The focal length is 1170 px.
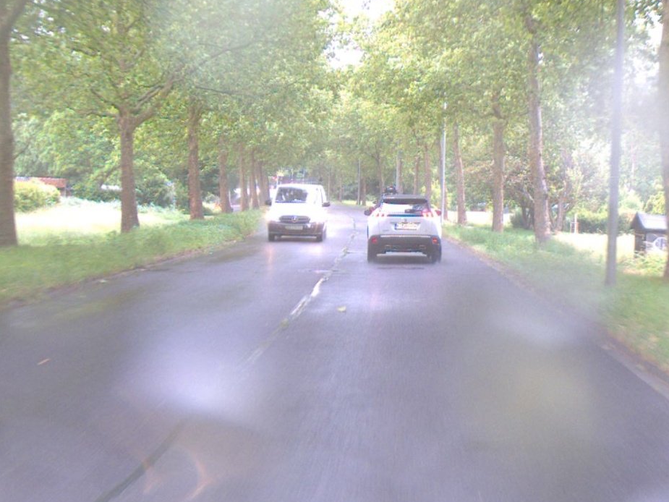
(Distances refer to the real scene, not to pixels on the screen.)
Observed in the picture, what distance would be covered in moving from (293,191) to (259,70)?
6706 mm

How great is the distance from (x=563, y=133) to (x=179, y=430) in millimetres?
43390

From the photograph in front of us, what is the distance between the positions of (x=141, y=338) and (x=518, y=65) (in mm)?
29196

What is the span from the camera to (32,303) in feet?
54.8

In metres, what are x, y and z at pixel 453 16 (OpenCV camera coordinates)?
(3.87, -7.24, 37.51)

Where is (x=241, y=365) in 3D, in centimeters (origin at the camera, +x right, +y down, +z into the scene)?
(-83, 98, 1072)

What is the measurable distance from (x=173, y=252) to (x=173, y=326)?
577 inches

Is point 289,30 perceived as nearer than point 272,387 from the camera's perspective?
No

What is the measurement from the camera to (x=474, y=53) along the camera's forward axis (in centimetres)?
3981

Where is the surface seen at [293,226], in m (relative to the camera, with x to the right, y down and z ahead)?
(-1.37, -0.82, 40.34)

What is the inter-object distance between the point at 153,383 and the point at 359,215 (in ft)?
56.7

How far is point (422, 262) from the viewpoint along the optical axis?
2760 centimetres

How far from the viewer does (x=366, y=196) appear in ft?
87.7

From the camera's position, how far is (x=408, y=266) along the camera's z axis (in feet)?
86.3

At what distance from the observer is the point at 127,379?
9980 mm

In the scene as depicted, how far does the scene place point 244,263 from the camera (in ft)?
88.2

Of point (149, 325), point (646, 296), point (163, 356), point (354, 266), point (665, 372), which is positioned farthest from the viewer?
point (354, 266)

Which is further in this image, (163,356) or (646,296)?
(646,296)

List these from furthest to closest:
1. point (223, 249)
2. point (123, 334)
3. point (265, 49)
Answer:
1. point (265, 49)
2. point (223, 249)
3. point (123, 334)

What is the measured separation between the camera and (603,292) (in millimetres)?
16545

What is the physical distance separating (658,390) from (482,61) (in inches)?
1259

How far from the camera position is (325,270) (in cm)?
2473

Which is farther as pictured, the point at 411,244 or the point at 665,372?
the point at 411,244
